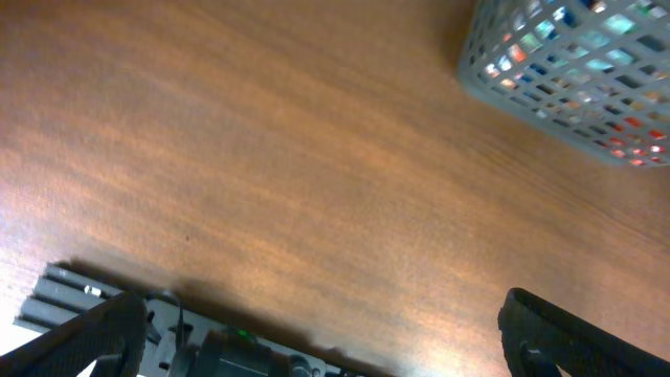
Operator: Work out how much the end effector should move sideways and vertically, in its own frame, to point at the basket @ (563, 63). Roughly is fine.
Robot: right 0.25 metres; up 0.03 metres
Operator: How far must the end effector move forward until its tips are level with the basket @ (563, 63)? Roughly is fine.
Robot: approximately 0.32 metres
